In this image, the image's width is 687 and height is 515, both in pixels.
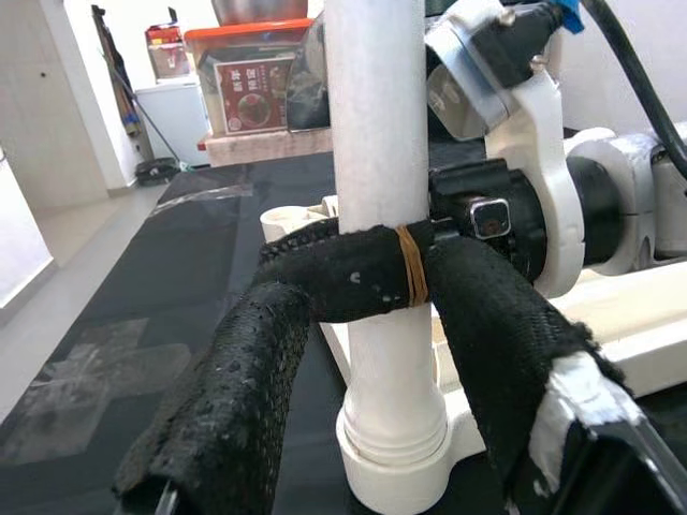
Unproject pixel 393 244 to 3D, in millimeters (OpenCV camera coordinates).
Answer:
(13, -3, 122)

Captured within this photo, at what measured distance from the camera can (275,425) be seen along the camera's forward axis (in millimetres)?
67

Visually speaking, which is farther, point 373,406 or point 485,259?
point 373,406

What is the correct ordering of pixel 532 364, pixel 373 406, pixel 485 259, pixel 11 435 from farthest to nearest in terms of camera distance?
1. pixel 11 435
2. pixel 373 406
3. pixel 485 259
4. pixel 532 364

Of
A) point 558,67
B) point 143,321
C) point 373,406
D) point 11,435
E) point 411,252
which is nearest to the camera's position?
point 411,252

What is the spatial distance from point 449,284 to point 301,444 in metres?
0.18

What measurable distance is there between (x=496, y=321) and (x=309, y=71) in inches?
44.19

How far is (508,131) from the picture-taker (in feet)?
0.48

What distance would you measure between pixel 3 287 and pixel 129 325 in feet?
5.28

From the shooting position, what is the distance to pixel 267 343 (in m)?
0.07

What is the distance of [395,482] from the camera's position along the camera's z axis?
0.18 metres

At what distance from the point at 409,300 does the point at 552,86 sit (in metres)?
0.08

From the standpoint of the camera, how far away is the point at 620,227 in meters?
0.16

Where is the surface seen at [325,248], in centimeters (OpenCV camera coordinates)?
(-0.6, -0.2, 12.1)

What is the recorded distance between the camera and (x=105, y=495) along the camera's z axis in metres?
0.22

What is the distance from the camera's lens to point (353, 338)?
16.5 centimetres

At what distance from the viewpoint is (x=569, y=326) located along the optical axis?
63 mm

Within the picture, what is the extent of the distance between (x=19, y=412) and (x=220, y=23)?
104.0 cm

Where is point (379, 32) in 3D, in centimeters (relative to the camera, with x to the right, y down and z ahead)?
(0.8, -5.7, 11.2)

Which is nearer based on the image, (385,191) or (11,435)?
(385,191)

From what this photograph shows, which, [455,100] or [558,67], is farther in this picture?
[558,67]

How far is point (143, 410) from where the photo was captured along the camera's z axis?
0.905ft
